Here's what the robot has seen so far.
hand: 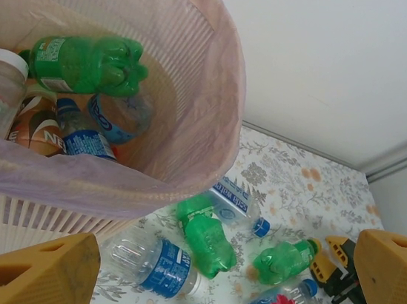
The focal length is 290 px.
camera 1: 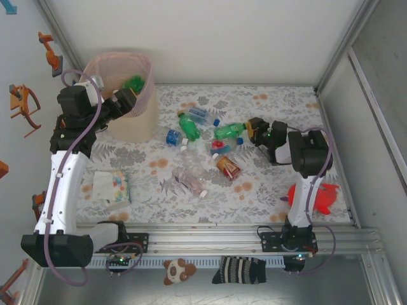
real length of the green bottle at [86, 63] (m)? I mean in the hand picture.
About 0.119 m.
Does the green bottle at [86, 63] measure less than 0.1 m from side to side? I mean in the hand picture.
Yep.
